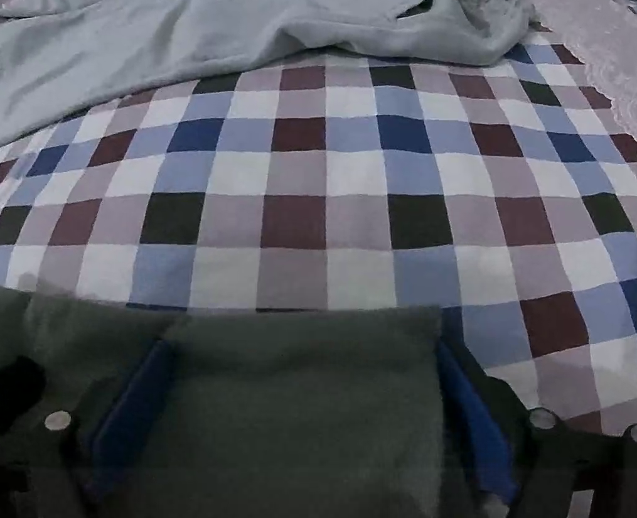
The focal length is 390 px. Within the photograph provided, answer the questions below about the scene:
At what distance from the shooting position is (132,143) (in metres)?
0.174

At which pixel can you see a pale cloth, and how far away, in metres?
[209,8], 0.233 metres

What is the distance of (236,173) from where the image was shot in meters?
0.159

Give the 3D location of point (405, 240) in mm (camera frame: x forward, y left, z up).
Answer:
(143, -33, 7)

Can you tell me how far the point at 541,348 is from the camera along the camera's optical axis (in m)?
0.118

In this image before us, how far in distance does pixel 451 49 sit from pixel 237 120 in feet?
0.451

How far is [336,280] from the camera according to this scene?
5.29 inches

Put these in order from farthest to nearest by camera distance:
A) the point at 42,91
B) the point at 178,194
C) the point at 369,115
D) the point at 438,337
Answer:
the point at 42,91 → the point at 369,115 → the point at 178,194 → the point at 438,337

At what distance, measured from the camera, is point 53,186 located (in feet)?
0.539

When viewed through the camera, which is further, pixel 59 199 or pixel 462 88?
pixel 462 88

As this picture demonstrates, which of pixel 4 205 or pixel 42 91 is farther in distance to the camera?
pixel 42 91

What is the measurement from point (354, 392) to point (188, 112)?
157 millimetres

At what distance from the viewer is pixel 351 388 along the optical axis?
0.373 feet

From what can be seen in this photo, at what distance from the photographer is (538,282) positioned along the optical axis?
0.432 feet

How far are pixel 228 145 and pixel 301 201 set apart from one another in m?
0.048

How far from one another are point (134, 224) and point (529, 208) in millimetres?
168

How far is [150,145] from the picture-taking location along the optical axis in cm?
17.2

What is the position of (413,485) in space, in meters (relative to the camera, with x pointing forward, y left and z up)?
(0.096, -0.028, -0.066)

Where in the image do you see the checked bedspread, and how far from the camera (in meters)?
(341, 178), 0.158 meters
